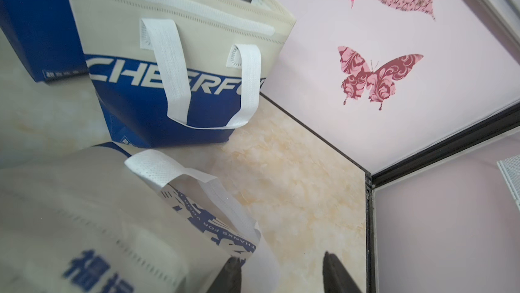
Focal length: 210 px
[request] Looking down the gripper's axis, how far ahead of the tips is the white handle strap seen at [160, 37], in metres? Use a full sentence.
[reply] Along the gripper's pointing direction, the white handle strap seen at [160, 37] lies ahead of the fingertips by 0.149 meters.
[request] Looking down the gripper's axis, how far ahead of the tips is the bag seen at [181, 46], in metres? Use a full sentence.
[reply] Along the gripper's pointing direction, the bag seen at [181, 46] lies ahead of the fingertips by 0.160 meters.
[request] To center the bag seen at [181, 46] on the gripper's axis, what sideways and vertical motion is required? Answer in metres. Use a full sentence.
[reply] To line the gripper up with the bag seen at [181, 46] in its own frame, it should move 0.100 meters left and 0.081 meters up.
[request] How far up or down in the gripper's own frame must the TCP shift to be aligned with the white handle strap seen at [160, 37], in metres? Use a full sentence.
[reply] For the arm to point straight at the white handle strap seen at [160, 37], its up/down shift in the gripper frame is 0.088 meters up.
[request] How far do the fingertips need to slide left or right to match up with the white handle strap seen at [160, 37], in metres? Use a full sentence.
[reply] To be in line with the white handle strap seen at [160, 37], the fingertips should slide 0.112 meters left.
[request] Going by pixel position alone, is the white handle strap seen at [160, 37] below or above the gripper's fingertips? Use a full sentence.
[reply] The white handle strap seen at [160, 37] appears above the gripper's fingertips in the image.
